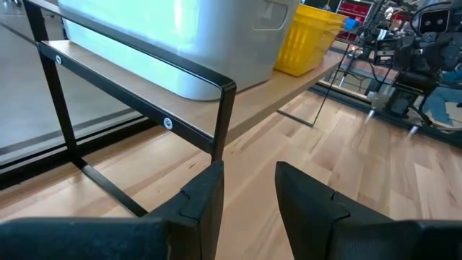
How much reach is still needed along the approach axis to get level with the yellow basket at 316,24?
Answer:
15.7 centimeters.
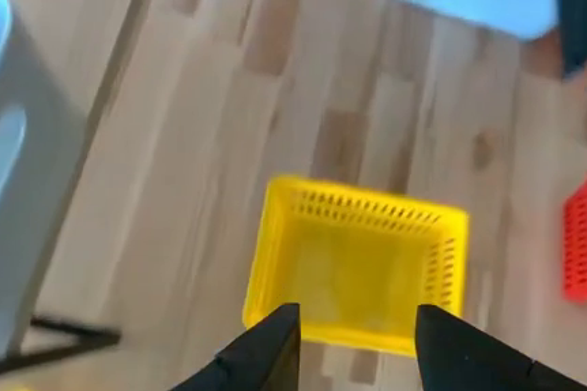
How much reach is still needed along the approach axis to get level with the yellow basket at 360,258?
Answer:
25.6 centimeters.
